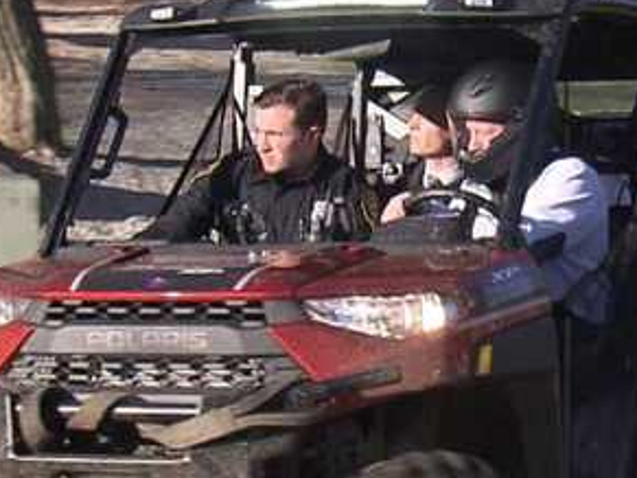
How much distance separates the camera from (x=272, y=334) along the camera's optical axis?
5784mm

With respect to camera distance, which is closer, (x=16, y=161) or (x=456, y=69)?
(x=456, y=69)

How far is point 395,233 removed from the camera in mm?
6528

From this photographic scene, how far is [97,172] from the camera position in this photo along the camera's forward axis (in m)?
7.00

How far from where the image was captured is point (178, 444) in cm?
572

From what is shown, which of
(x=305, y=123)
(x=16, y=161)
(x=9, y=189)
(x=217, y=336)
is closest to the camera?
(x=217, y=336)

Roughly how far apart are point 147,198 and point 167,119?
7.13ft

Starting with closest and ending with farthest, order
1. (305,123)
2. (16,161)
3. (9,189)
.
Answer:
(305,123)
(9,189)
(16,161)

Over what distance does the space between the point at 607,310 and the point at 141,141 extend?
10.5 m

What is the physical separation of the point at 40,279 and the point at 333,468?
966 millimetres

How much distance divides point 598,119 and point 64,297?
2388mm

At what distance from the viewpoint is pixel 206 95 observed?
524 inches

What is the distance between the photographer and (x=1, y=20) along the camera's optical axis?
52.6ft

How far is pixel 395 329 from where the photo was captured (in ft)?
19.2

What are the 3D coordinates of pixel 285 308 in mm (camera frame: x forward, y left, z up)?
(5795, 85, -178)

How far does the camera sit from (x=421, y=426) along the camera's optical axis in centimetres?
618

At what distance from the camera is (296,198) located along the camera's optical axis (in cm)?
697

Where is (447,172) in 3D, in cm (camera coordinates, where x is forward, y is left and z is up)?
(700, -40, 21)

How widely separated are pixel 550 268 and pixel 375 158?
1.55 metres

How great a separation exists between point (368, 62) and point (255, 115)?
66 cm

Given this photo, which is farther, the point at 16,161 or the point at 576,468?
the point at 16,161

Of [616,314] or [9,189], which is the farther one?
[9,189]

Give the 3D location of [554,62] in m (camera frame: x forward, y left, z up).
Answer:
(6.49, -0.69, 0.51)
